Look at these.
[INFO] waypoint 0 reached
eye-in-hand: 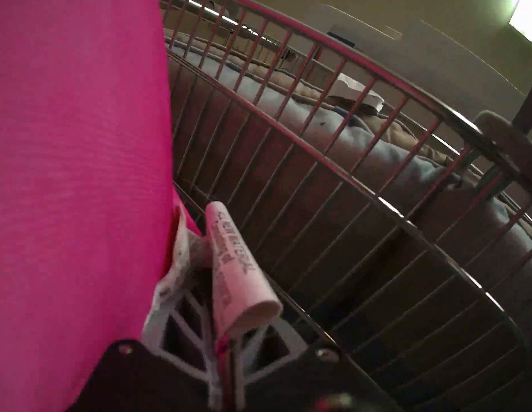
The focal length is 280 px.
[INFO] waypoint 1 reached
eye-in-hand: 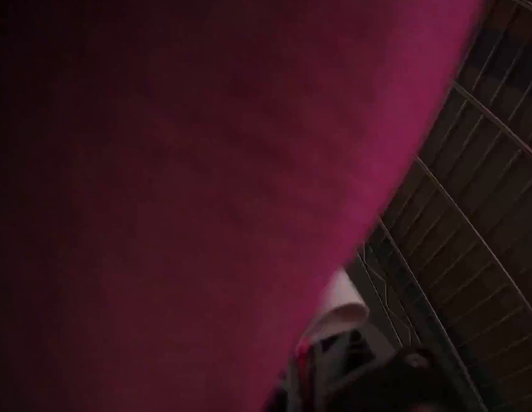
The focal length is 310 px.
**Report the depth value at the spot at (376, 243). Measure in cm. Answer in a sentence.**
The camera is 36.0 cm from the spot at (376, 243).

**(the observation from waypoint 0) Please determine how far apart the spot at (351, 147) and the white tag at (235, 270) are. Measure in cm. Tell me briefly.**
roughly 12.0 cm

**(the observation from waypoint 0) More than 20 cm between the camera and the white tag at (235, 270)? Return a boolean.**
False

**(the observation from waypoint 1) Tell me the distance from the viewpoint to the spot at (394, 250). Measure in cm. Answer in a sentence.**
It's about 32.3 cm away.

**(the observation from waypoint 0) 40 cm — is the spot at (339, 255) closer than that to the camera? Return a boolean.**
True

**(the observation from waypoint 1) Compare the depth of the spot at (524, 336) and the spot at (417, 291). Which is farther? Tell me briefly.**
The spot at (417, 291), I'd say.

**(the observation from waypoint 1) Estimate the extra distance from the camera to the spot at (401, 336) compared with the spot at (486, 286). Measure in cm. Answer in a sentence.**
The spot at (401, 336) sits 9.5 cm further back.

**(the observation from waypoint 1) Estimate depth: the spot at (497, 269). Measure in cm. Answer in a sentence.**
I'd estimate 19.9 cm.

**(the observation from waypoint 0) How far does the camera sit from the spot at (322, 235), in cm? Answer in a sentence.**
I'd estimate 18.5 cm.

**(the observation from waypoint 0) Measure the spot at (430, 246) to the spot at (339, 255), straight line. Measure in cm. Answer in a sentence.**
That's roughly 5.4 cm.

